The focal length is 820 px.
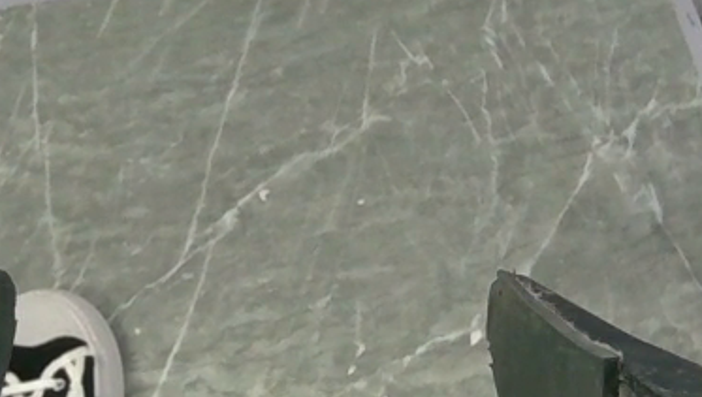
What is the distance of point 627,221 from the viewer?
0.590 meters

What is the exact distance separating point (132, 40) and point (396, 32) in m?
0.241

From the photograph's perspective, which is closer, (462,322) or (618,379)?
(618,379)

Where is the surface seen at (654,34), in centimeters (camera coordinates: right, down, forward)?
(23.7, -13.0, 66.6)

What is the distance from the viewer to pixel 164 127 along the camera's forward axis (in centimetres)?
68.2

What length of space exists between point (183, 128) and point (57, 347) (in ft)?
0.706

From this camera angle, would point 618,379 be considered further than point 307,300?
No

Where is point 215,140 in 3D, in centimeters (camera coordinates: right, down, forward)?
(-11.3, -4.8, 66.7)

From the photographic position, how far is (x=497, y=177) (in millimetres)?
619

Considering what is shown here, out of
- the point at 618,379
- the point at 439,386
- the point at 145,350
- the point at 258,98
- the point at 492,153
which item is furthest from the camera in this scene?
the point at 258,98

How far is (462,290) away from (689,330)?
146 mm

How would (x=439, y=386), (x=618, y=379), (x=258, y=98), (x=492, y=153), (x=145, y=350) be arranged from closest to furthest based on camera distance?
(x=618, y=379)
(x=439, y=386)
(x=145, y=350)
(x=492, y=153)
(x=258, y=98)

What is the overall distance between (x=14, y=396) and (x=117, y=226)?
0.533ft

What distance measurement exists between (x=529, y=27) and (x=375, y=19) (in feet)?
0.423

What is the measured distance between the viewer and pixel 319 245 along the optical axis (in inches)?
23.96

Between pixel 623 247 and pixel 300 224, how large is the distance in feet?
0.754

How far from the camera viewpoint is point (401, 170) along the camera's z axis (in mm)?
632

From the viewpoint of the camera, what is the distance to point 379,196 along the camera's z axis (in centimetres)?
62.3

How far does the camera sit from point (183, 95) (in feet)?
2.283

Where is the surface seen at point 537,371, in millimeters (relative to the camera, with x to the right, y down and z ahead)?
(27, 25, 122)

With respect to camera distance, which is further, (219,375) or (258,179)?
(258,179)

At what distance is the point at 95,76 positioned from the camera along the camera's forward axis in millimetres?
720

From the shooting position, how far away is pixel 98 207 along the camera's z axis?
64.8 centimetres
